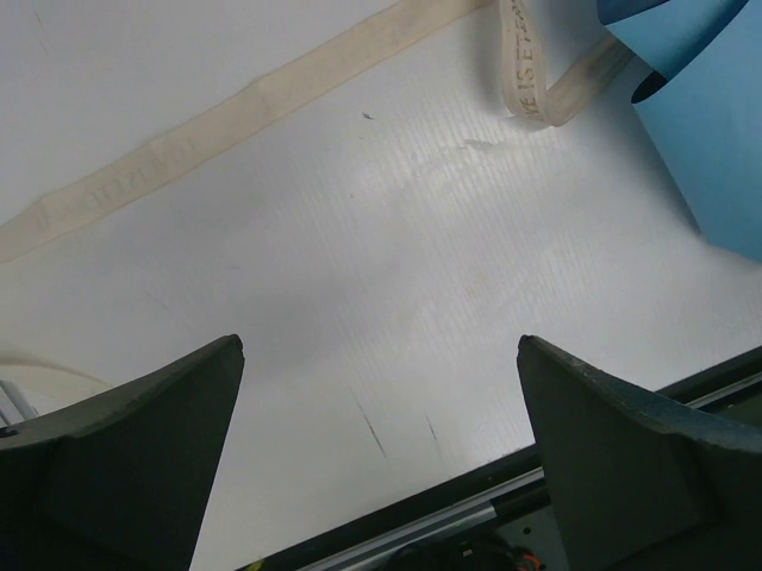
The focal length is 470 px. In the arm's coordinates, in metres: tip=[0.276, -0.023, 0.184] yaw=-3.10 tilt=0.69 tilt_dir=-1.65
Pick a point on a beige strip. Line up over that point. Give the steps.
Beige strip: at (403, 24)
Spot straight below the gripper: (358, 270)
Offset right in the image ≈ 0.029 m
Offset up in the image ≈ 0.153 m
Image right, in the arm's axes = (cos(yaw), sin(yaw)) = (cos(-3.10), sin(-3.10)) = (-0.999, -0.042)
Image up, in the arm's axes = (-sin(yaw), cos(yaw)) = (0.042, -0.999)
Move = offset right × image right + offset up × image up = 0.029 × (-0.999, -0.042) + 0.153 × (0.042, -0.999) = (-0.023, -0.154) m
Target = tip + move = (0.276, -0.023) + (-0.023, -0.154) = (0.253, -0.177) m
Length of the move = √((-0.023)² + (-0.154)²) = 0.156 m
Already lined up (within 0.02 m)? 0.156 ≥ 0.02, so no
